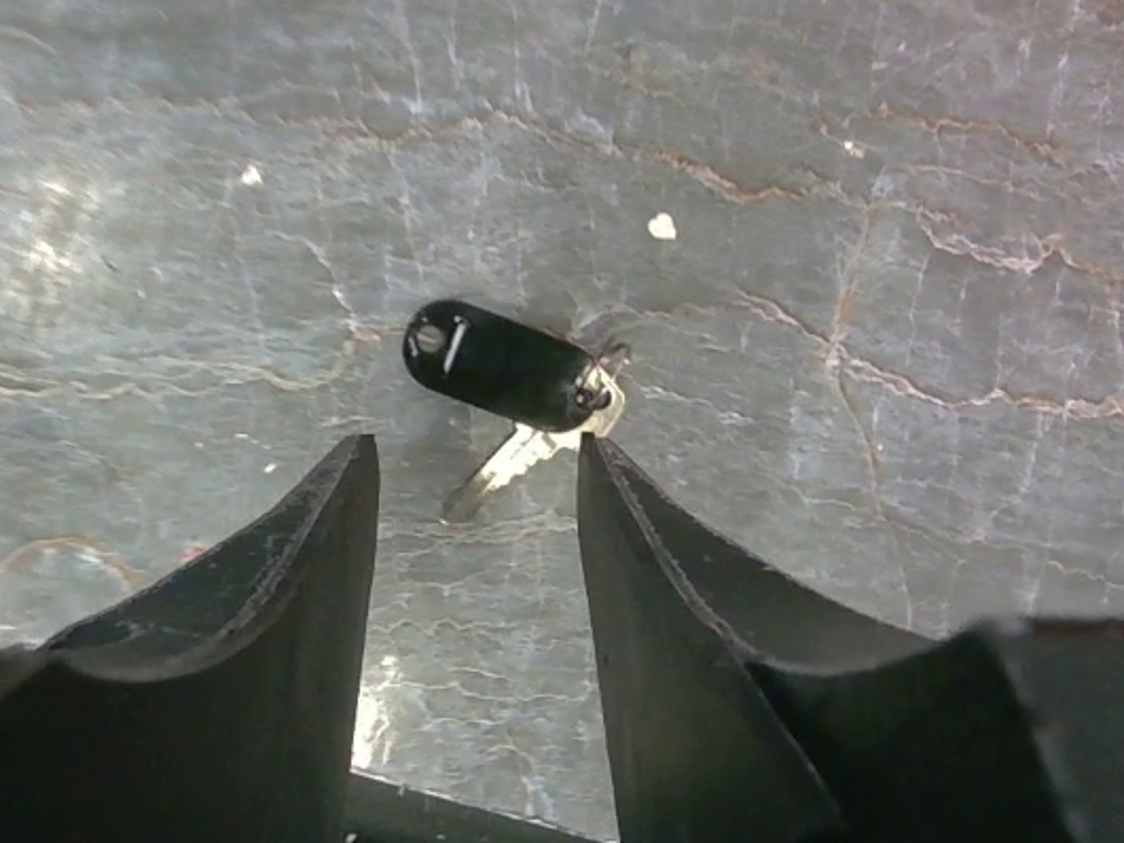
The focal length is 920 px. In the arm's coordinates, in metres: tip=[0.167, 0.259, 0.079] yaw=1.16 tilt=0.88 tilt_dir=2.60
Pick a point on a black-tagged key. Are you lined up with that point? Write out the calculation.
Black-tagged key: pixel (490, 361)
Going straight down, the gripper lands at: (435, 420)
Gap right in the image ≈ 0.014 m
Gap up in the image ≈ 0.014 m
Image right, in the arm's axes = (cos(yaw), sin(yaw)) = (cos(1.16), sin(1.16)) = (0.399, 0.917)
Image up, in the arm's axes = (-sin(yaw), cos(yaw)) = (-0.917, 0.399)
Move = gap right × image right + gap up × image up = 0.014 × (0.399, 0.917) + 0.014 × (-0.917, 0.399) = (-0.007, 0.018) m
Target = tip + move = (0.167, 0.259) + (-0.007, 0.018) = (0.160, 0.277) m
Distance to move = √((-0.007)² + 0.018²) = 0.019 m
Lined up (within 0.02 m)? 0.019 < 0.02, so yes
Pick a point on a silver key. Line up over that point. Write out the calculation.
Silver key: pixel (534, 443)
Going straight down, the gripper lands at: (435, 420)
Gap right in the image ≈ 0.025 m
Gap up in the image ≈ -0.007 m
Image right, in the arm's axes = (cos(yaw), sin(yaw)) = (cos(1.16), sin(1.16)) = (0.399, 0.917)
Image up, in the arm's axes = (-sin(yaw), cos(yaw)) = (-0.917, 0.399)
Move = gap right × image right + gap up × image up = 0.025 × (0.399, 0.917) + (-0.007) × (-0.917, 0.399) = (0.016, 0.020) m
Target = tip + move = (0.167, 0.259) + (0.016, 0.020) = (0.183, 0.279) m
Distance to move = √(0.016² + 0.020²) = 0.026 m
Lined up already (within 0.02 m)? 0.026 ≥ 0.02, so no
